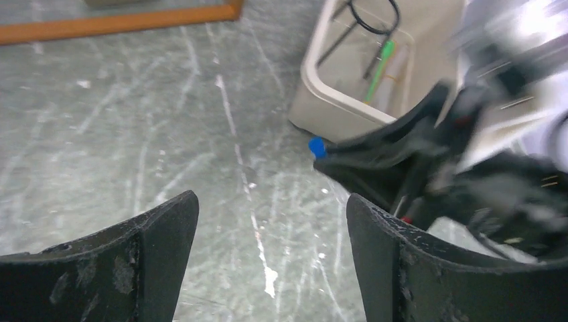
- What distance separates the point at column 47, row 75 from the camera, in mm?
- Its depth is about 367 millimeters.
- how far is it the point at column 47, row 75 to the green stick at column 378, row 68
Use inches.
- Around 18.8 inches, point to point.
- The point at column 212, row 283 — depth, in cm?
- Roughly 36.5 centimeters from the viewpoint.
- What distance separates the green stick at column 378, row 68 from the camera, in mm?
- Roughly 482 millimeters.
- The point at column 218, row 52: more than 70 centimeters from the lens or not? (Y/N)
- N
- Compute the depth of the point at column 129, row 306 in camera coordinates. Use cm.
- It's 8.3 centimeters away.
